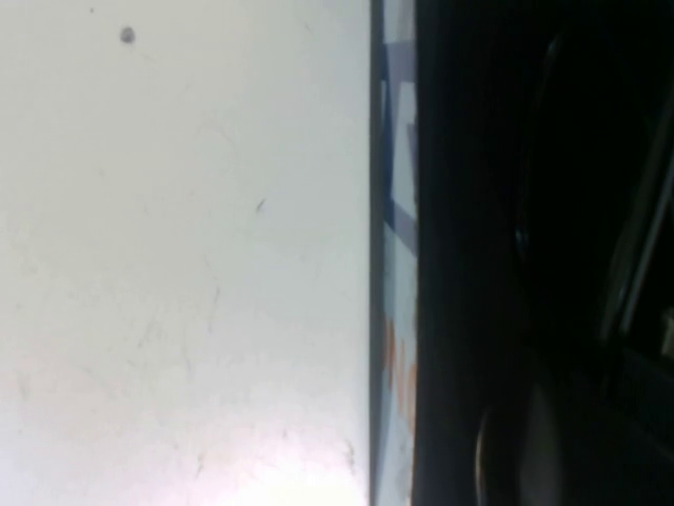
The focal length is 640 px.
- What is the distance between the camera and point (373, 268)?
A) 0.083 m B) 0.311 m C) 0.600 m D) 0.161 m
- D
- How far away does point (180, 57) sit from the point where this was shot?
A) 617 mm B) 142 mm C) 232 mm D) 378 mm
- B
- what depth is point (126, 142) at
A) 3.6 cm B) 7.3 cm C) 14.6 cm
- C
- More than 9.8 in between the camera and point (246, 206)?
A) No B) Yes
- A
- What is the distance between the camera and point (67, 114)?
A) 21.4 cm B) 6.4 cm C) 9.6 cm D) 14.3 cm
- D
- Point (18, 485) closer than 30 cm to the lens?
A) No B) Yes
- B
